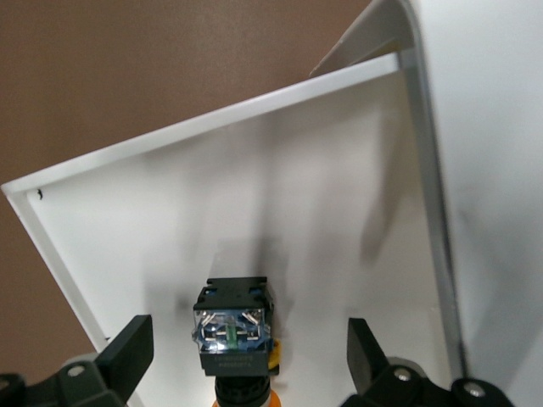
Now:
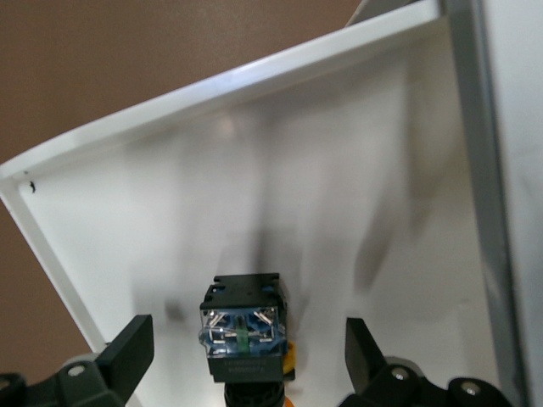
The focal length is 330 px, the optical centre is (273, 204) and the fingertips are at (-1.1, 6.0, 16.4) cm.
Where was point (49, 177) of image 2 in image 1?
[56, 186]
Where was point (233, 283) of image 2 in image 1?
[224, 286]
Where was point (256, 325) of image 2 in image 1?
[244, 324]
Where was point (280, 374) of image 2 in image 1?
[265, 369]
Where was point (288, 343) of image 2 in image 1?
[274, 341]
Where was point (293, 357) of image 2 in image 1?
[278, 354]
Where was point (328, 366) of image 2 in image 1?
[312, 363]
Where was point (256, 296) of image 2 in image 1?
[245, 298]
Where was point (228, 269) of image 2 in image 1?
[220, 272]
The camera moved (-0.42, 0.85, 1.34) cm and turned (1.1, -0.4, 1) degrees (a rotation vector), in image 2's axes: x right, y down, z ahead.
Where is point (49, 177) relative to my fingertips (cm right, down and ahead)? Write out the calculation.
In image 1: (56, 186)
Lens distortion: small
Corrected for the turn = (56, 186) rotated by (-1.1, 0.4, -1) degrees = (59, 196)
Parallax in y = 196 - 177 = 19 px
Pixels from centre = 196 - 204 = -8 px
Depth = (focal length × move down - pixels from centre × move ahead) / parallax = (330 × 0.85 - (-8) × 1.34) / 19 = (280.5 - (-10.72)) / 19 = 291.22 / 19 = 15.3 cm
Right of the camera = (x - centre x) × depth / focal length = (49 - 273) × 15.3 / 330 = -10.4 cm
Down from the camera = (y - centre y) × depth / focal length = (177 - 204) × 15.3 / 330 = -1.3 cm
From the fingertips = (right, down, depth) - fingertips = (-10.4, -1.3, 15.3) - (-1.1, 6.0, 16.4) = (-9.3, -7.3, -1.1) cm
Would the fingertips close on that exact spot? no
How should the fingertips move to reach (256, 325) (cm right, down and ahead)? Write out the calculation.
In image 1: (244, 324)
Lens distortion: small
Corrected for the turn = (244, 324) rotated by (-1.1, 0.4, -1) degrees = (248, 332)
Parallax in x = 248 - 256 = -8 px, too small to triangulate
Estimated depth ≈ 14.0 cm
Right of the camera = (x - centre x) × depth / focal length = (256 - 273) × 14.0 / 330 = -0.7 cm
Down from the camera = (y - centre y) × depth / focal length = (325 - 204) × 14.0 / 330 = 5.1 cm
From the fingertips = (right, down, depth) - fingertips = (-0.7, 5.1, 14.0) - (-1.1, 6.0, 16.4) = (0.4, -0.9, -2.4) cm
Would the fingertips close on that exact spot? maybe
